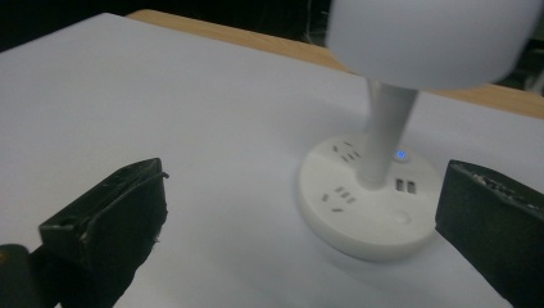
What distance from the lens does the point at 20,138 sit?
0.325m

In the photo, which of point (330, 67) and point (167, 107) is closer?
point (167, 107)

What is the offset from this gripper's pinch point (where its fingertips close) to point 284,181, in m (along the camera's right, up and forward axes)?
(0.003, -0.020, 0.155)

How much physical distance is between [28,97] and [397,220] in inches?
18.93

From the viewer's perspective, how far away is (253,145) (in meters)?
0.304

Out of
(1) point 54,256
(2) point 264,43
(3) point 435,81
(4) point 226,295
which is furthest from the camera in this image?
(2) point 264,43

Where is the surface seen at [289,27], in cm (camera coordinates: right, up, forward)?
(11.1, 78.6, 173.5)

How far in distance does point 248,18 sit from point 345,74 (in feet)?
4.192

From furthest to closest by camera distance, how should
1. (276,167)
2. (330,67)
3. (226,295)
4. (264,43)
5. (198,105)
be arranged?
(264,43)
(330,67)
(198,105)
(276,167)
(226,295)

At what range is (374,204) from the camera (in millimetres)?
211

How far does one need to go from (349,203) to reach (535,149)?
23.1 cm

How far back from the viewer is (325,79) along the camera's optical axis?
393 mm

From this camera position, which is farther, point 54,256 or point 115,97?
point 115,97

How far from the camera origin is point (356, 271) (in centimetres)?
20.6

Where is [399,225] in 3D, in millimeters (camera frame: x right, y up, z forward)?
(92, -51, 199)

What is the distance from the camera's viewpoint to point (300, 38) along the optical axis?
185.1cm

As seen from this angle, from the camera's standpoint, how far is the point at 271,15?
1.593 metres

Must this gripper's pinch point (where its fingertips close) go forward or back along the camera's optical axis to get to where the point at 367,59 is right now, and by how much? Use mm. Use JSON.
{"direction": "forward", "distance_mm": 20}

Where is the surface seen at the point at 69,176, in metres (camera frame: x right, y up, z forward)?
(-0.205, -0.023, 0.281)

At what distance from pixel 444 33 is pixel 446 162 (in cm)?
20.3

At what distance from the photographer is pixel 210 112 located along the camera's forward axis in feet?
1.141

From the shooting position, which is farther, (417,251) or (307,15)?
(307,15)

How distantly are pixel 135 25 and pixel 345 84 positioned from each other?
1.458 ft

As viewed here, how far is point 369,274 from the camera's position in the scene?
0.671ft

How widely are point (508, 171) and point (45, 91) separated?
57.4 centimetres

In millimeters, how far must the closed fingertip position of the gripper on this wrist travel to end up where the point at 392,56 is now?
69

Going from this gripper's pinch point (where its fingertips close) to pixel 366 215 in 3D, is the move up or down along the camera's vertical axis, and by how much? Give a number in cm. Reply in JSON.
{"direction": "down", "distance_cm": 3.9}
